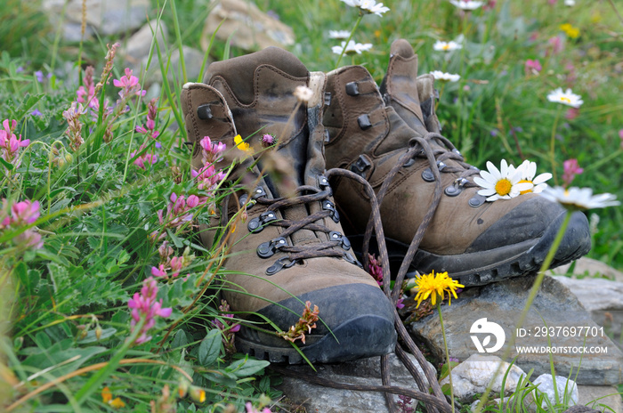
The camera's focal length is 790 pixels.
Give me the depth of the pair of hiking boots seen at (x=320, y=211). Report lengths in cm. 59.5 cm.
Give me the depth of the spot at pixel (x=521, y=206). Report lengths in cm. 62.5 cm.
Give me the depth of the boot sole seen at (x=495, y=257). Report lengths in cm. 61.8 cm.
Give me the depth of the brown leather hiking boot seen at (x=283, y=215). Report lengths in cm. 59.3 cm.
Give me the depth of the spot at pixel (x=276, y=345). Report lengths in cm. 52.3 cm.
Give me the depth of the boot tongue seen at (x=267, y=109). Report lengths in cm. 61.6 cm.
